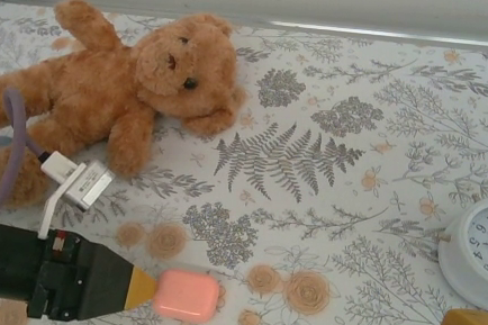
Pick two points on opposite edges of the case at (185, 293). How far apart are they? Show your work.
True size: about 4.4 cm
Opposite edges: (181, 321), (190, 271)
Apparent size = sqrt((190 - 181)^2 + (321 - 271)^2) = 51 px
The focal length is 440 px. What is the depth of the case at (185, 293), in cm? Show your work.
Distance from the camera = focal length * true size / apparent size = 440 * 4.4 / 51 = 38.0 cm
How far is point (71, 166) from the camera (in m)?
0.372
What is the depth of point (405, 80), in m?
0.501
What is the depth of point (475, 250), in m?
0.346
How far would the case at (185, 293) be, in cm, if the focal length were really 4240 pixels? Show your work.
Distance from the camera = focal length * true size / apparent size = 4240 * 4.4 / 51 = 365.8 cm
